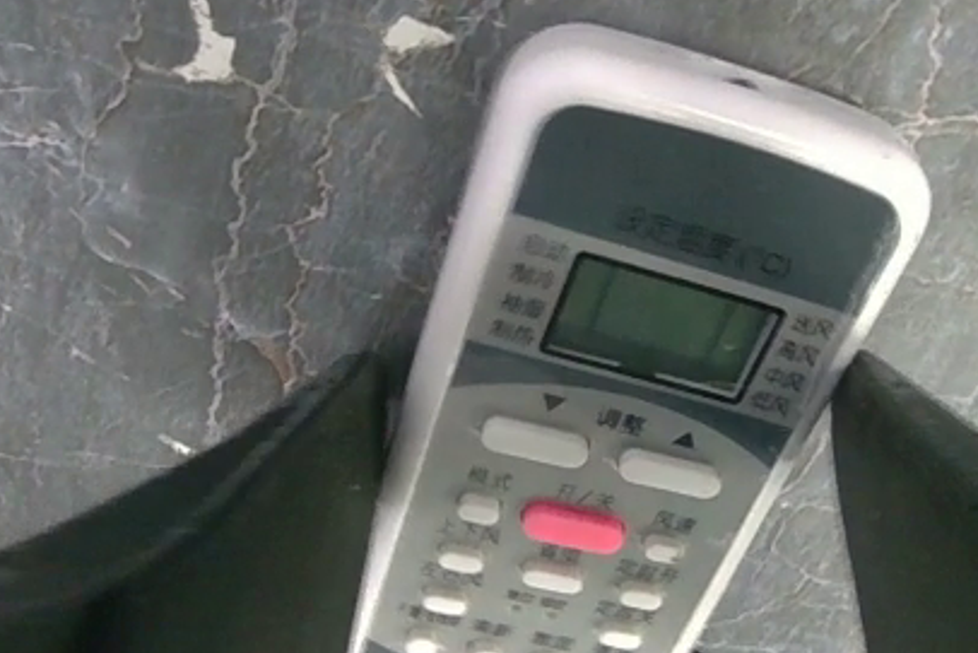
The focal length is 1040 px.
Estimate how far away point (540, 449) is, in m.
0.14
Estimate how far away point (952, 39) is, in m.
0.13
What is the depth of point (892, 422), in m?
0.11
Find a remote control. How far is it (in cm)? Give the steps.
Location: (629, 456)
Endpoints: (409, 380), (776, 489)
Apparent size = sqrt((776 - 409)^2 + (489 - 380)^2) = 383 px
Real size: about 5.1 cm
Distance from the camera = focal length * real size / apparent size = 1040 * 5.1 / 383 = 13.8 cm
